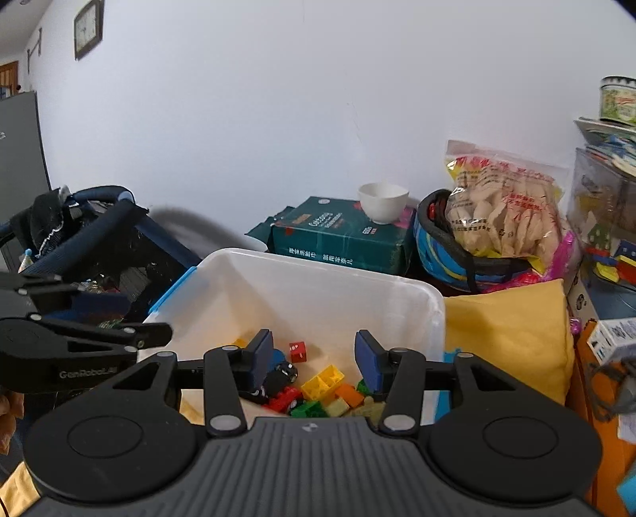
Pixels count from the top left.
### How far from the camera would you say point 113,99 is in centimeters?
79.5 centimetres

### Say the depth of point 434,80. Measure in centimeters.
46.0 centimetres

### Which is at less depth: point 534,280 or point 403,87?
point 534,280

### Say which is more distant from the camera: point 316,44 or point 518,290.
point 316,44

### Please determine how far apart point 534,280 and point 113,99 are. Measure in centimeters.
136.9 centimetres

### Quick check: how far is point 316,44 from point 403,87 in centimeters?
21.5 centimetres

